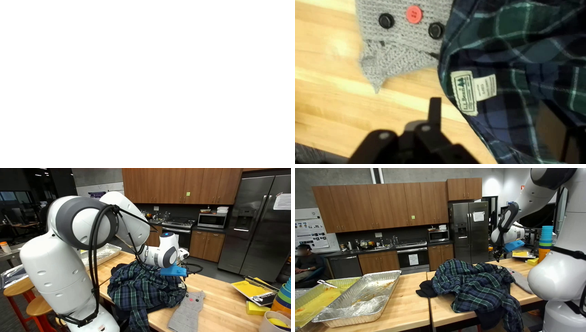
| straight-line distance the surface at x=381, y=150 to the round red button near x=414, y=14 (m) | 0.203 |
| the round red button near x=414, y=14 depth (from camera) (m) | 0.278 |
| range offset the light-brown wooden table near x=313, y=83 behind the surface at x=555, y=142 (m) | 0.257 |
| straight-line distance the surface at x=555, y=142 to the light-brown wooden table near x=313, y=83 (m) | 0.370 |
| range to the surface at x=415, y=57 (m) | 0.310 |
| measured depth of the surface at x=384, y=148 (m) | 0.104 |
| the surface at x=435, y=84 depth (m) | 0.345 |
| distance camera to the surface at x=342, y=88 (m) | 0.390 |
